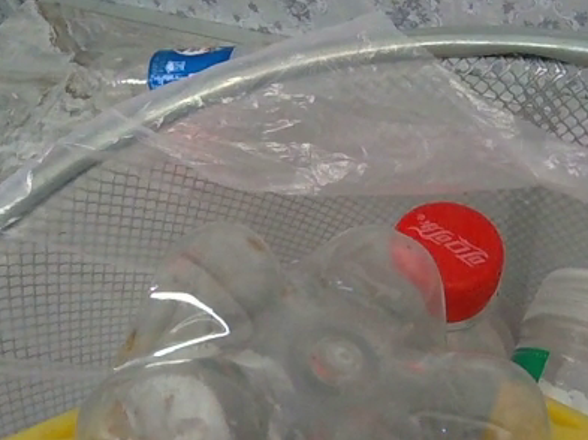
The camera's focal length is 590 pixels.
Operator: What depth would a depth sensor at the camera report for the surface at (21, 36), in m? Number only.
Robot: 0.698
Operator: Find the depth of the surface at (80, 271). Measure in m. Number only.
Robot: 0.156
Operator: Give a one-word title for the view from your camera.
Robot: Recyclables
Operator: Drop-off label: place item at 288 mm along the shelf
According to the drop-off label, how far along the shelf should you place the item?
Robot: You should place the item at 288 mm along the shelf.
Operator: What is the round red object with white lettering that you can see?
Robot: A bottle cap
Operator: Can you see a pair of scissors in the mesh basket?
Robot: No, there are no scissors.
